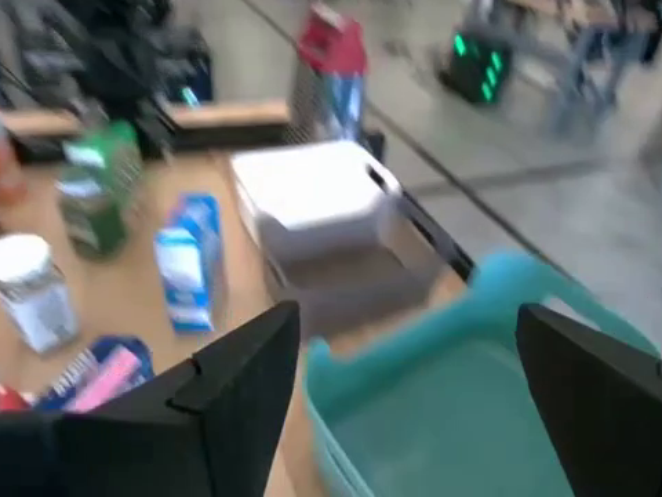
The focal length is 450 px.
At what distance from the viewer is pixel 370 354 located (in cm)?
39.1

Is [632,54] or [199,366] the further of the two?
[632,54]

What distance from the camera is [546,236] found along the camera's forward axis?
223.9 centimetres

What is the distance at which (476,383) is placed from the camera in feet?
1.477

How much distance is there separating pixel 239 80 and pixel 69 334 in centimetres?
274.5

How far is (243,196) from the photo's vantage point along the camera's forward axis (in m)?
0.572

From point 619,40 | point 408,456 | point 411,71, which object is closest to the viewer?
point 408,456

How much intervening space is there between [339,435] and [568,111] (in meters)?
4.015

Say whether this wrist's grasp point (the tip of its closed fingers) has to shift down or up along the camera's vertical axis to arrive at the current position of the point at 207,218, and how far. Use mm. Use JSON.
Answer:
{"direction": "up", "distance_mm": 46}

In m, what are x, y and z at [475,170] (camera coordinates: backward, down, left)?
(-2.720, -0.484, -0.897)

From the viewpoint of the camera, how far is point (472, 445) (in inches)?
15.65

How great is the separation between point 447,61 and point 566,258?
251.5 cm

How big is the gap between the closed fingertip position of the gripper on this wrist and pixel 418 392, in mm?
358

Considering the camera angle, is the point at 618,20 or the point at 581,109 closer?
the point at 618,20

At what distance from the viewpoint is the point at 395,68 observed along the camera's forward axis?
4088 millimetres

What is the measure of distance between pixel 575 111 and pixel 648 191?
4.004 feet

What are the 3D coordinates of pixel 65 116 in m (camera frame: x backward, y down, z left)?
(-0.795, -0.222, 0.445)

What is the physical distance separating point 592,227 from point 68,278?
2525 mm

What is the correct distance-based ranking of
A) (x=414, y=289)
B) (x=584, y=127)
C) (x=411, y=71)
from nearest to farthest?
(x=414, y=289) → (x=584, y=127) → (x=411, y=71)

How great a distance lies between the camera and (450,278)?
58.0cm

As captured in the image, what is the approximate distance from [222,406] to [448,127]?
3.369 metres

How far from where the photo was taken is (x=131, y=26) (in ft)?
1.759

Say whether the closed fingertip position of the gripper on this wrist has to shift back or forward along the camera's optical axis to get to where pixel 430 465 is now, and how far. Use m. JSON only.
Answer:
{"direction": "forward", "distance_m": 0.273}

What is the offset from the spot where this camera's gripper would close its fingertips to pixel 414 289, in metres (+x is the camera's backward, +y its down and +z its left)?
(-0.383, 0.027, -0.072)

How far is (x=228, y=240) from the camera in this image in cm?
60.0

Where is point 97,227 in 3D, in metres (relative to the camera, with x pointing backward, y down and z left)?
(-0.519, -0.024, 0.256)

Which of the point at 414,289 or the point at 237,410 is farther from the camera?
the point at 414,289
